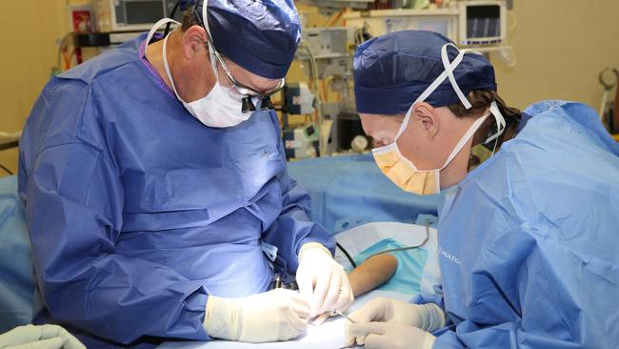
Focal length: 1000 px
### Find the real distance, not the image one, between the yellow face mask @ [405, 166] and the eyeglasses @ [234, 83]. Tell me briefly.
It comes to 0.33 meters.

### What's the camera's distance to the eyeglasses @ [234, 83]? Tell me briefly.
Maybe 1.74 meters.

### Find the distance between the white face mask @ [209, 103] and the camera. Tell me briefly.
I'd say 1.77 meters.

